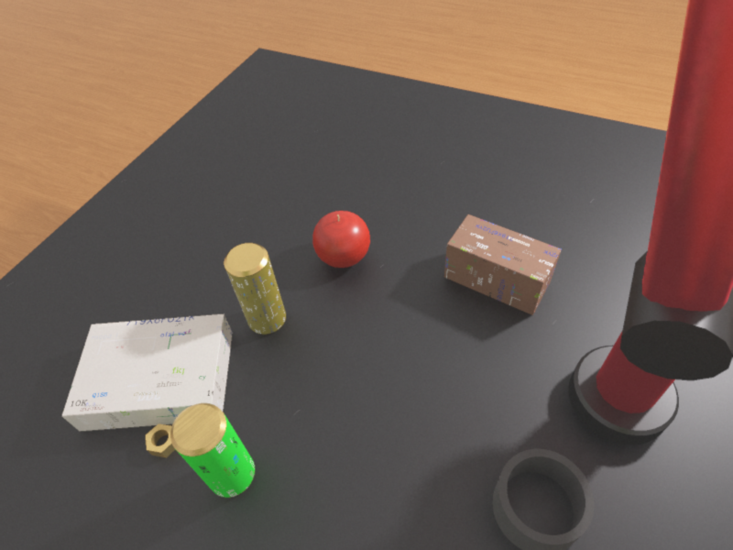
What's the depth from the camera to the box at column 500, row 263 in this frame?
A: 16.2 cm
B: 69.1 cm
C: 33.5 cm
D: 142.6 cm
B
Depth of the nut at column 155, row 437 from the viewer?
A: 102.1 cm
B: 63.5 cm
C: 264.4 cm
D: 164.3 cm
B
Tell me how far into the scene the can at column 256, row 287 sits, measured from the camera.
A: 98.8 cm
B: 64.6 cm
B
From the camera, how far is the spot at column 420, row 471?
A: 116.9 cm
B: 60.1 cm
B
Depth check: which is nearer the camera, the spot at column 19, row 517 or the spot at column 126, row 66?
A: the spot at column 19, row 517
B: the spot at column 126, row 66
A
